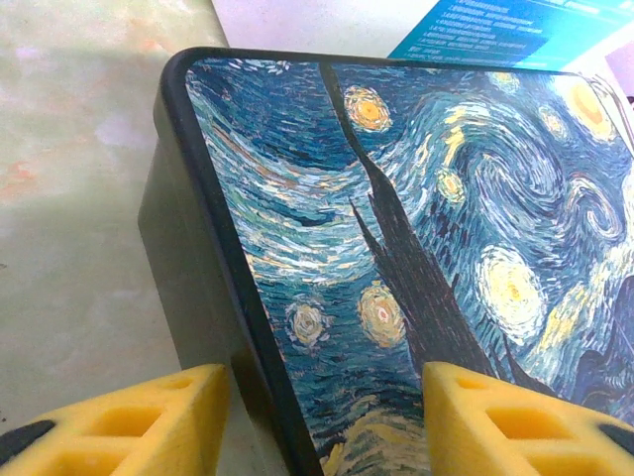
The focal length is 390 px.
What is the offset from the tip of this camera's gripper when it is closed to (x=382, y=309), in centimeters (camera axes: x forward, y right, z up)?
(0.0, 1.5, 1.2)

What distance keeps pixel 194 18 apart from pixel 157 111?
0.147 m

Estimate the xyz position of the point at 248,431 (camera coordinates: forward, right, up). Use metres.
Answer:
(0.090, -0.016, -0.045)

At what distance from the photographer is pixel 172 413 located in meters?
0.067

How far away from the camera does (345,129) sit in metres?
0.112

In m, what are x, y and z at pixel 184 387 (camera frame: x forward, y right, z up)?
(0.078, -0.027, -0.030)

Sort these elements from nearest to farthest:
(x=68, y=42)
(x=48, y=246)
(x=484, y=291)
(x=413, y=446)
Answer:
(x=413, y=446)
(x=484, y=291)
(x=48, y=246)
(x=68, y=42)

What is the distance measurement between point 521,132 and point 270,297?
134 mm

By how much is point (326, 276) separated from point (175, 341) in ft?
0.273

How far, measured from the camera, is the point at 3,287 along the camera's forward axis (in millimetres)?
130

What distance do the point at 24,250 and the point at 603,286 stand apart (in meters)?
0.215

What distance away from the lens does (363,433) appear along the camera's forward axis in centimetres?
8.2

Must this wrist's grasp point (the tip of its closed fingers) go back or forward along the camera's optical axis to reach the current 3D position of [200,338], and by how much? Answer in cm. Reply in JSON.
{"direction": "forward", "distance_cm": 1.9}

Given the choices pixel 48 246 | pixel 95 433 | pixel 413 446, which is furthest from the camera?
pixel 48 246

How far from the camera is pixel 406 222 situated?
110 millimetres

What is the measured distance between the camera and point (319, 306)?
88mm

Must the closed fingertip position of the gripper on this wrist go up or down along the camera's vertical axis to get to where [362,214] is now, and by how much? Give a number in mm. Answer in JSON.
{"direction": "up", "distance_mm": 36}

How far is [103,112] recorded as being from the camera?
0.550 ft

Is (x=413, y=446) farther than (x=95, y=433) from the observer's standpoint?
Yes

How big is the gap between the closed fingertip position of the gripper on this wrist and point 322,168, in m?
0.049

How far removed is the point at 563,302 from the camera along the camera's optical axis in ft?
0.433

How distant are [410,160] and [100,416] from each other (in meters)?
0.102

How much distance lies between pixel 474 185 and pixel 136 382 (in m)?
0.137

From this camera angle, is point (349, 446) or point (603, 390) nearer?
point (349, 446)

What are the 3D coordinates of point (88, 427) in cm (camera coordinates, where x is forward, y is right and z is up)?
(6.4, -3.8, -3.2)

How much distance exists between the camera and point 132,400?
7.1 centimetres

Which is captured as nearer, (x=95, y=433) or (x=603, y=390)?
(x=95, y=433)
